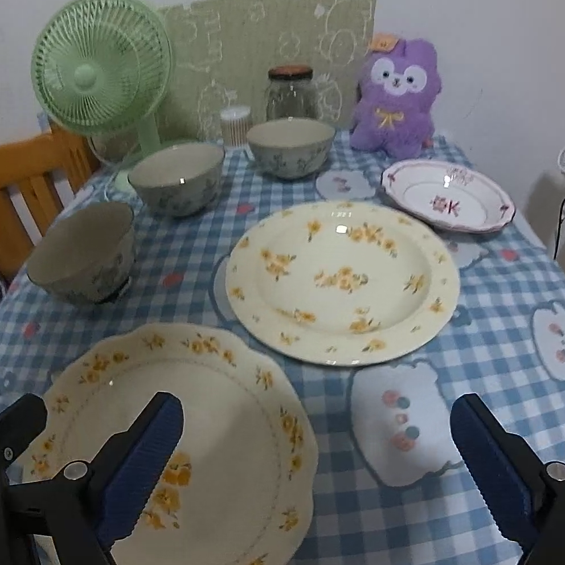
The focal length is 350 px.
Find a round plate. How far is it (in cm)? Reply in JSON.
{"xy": [330, 282], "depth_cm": 32.6}
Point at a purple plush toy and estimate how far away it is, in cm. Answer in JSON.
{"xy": [399, 82], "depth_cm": 46.4}
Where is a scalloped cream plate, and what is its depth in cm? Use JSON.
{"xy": [228, 511], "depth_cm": 18.4}
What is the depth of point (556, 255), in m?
0.645
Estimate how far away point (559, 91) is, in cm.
52.4
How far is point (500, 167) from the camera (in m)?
0.674
